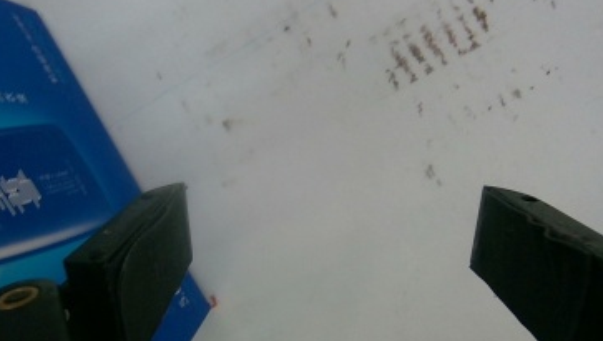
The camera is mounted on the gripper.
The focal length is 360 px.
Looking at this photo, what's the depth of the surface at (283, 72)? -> ~9.7 in
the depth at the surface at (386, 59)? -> ~9.5 in
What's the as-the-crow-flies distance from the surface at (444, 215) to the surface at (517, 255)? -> ~7.2 in
